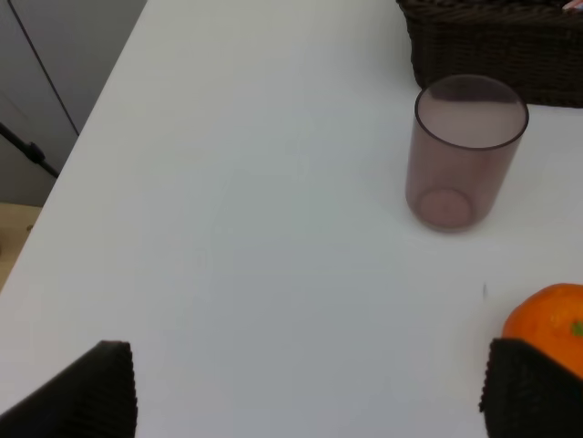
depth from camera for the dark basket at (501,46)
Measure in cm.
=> 39.0 cm
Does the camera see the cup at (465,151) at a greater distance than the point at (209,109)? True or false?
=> False
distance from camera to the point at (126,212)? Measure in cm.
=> 40.9 cm
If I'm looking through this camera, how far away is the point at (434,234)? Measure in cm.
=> 39.1 cm
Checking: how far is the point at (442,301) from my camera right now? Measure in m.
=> 0.361 m
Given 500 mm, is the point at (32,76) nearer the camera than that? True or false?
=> False
